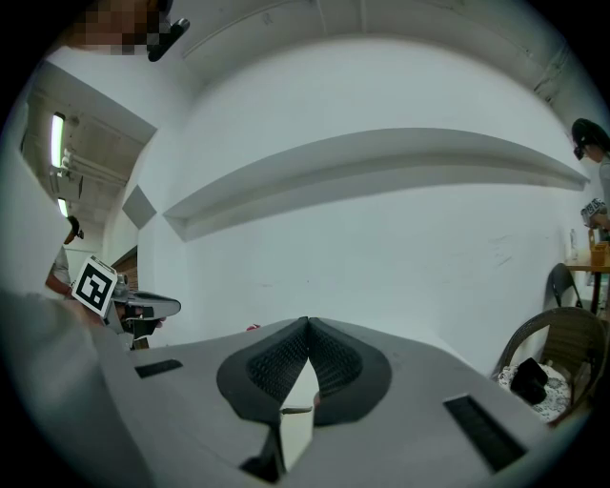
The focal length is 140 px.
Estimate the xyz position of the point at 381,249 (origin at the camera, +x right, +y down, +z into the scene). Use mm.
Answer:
(271, 13, 488)

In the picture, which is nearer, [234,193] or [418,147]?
[418,147]

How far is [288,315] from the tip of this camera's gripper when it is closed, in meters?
0.500

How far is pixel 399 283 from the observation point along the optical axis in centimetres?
45.9

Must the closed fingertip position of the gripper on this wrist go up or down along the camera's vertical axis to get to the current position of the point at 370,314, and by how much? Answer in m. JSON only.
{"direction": "down", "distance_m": 0.196}

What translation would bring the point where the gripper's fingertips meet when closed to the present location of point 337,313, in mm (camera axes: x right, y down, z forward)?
(122, 198, 395)

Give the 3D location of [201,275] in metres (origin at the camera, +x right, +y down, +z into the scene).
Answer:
(-0.588, 0.168, 0.692)

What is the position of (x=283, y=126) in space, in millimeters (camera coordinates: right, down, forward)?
(-91, -465, 462)

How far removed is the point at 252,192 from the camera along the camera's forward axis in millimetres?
643

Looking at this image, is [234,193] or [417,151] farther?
[234,193]

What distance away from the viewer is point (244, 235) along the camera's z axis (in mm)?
633

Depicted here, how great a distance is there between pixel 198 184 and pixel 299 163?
1.561 ft

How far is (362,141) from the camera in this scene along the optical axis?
42.3cm

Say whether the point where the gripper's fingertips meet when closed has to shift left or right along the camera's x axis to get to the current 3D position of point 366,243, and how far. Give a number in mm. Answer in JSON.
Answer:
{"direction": "right", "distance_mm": 224}

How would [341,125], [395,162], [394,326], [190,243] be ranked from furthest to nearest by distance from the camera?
[190,243] > [395,162] > [394,326] > [341,125]

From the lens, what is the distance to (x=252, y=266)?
1.997 feet

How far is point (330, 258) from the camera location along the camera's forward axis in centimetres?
53.0

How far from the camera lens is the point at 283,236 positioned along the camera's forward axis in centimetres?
58.5

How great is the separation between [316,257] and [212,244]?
56.3 centimetres

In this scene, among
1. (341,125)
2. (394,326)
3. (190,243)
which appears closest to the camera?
(341,125)

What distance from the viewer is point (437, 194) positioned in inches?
17.60

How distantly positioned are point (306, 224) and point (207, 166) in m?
0.550

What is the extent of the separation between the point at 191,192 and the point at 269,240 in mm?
461

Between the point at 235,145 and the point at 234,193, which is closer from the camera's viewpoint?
the point at 235,145

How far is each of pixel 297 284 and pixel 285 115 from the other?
0.693m

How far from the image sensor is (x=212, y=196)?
24.24 inches

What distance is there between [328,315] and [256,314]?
312 millimetres
